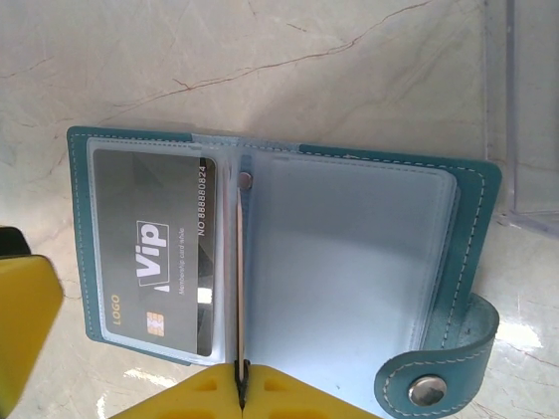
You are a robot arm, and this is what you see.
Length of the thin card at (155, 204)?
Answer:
around 8.4 cm
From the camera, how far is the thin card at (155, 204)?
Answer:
around 15.8 cm
